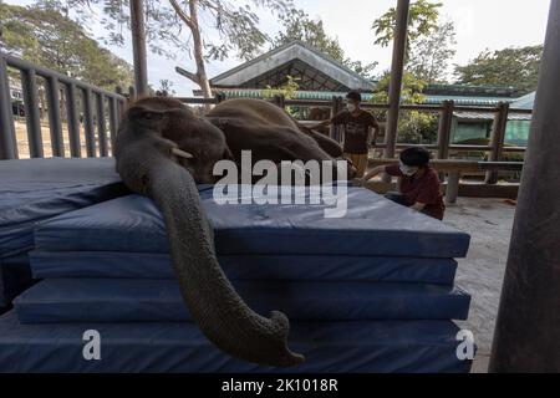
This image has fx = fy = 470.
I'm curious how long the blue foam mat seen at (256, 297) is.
1.95 metres
